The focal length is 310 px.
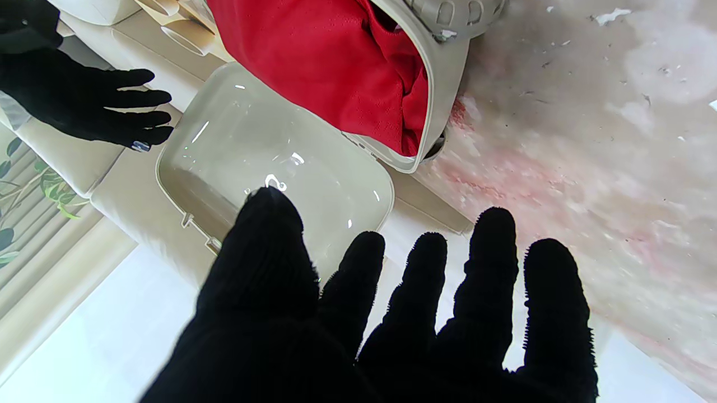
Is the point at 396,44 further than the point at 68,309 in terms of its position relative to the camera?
No

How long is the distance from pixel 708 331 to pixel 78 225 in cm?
86.1

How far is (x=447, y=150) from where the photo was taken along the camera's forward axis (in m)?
0.345

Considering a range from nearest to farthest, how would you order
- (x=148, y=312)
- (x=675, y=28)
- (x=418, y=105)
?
(x=675, y=28) → (x=418, y=105) → (x=148, y=312)

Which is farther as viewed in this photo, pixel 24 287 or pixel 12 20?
pixel 24 287

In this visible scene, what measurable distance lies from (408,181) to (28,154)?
70.2 centimetres

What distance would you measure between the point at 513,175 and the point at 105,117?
44.2 cm

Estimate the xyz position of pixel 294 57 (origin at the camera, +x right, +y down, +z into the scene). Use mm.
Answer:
(-49, -108, 221)

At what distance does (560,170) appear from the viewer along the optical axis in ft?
0.809

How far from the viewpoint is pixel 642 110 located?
0.166 m

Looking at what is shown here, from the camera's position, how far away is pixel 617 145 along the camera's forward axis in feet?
0.634

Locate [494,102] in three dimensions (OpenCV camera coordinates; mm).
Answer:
(102, -81, 237)

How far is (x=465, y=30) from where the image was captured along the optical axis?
0.147 m

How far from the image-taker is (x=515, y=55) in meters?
0.193

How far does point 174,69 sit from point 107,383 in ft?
1.810

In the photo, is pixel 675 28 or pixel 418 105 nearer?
pixel 675 28

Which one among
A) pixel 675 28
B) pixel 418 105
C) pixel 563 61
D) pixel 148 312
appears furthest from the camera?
pixel 148 312

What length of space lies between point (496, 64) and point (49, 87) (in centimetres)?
41.2

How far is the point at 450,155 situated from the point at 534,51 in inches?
6.65

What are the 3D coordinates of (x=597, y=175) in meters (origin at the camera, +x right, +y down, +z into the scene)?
(0.174, -0.023, 0.224)

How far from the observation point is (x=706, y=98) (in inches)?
5.52

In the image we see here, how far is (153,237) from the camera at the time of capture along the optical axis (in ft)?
1.567

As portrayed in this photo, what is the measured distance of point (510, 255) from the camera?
11.4cm
